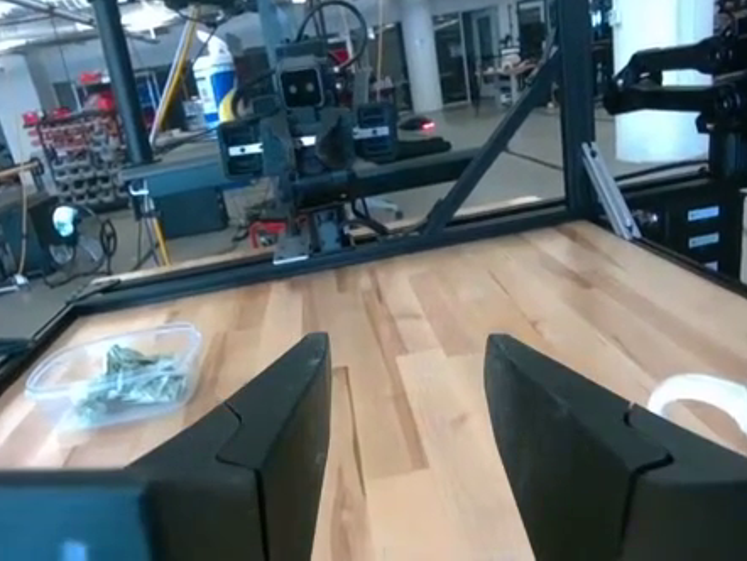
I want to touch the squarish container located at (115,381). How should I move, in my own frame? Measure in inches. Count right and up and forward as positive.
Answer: -8.2, -7.2, 11.1
